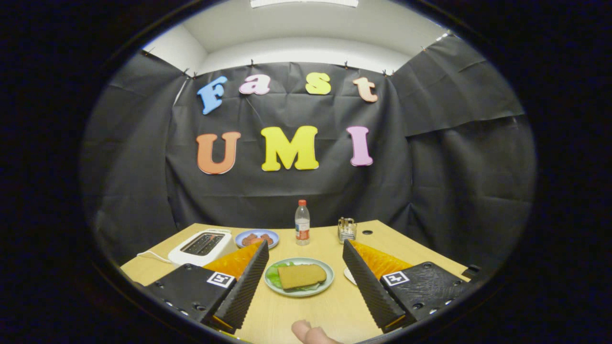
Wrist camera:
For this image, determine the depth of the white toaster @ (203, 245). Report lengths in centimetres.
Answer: 27.2
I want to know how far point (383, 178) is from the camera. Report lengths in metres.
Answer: 0.997
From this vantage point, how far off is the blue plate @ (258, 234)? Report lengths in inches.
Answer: 26.1
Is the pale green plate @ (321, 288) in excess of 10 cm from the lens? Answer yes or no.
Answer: yes
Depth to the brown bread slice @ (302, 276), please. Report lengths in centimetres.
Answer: 32.3
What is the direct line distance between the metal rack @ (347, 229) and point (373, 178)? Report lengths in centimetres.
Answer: 54.6
